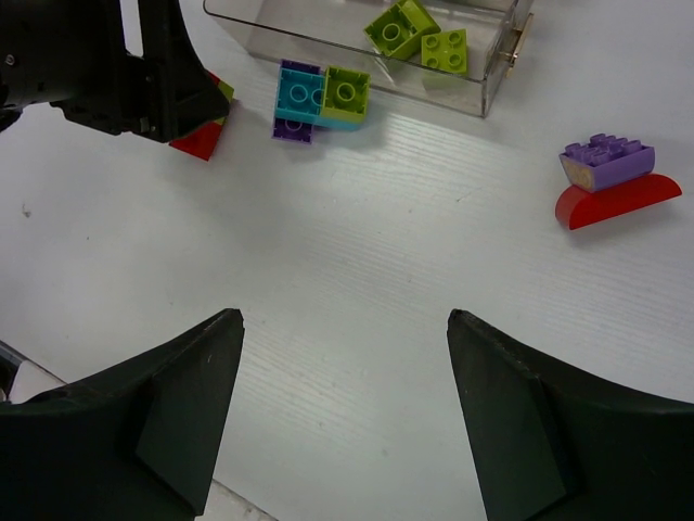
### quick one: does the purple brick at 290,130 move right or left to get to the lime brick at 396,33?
right

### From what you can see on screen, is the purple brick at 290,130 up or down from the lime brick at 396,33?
down

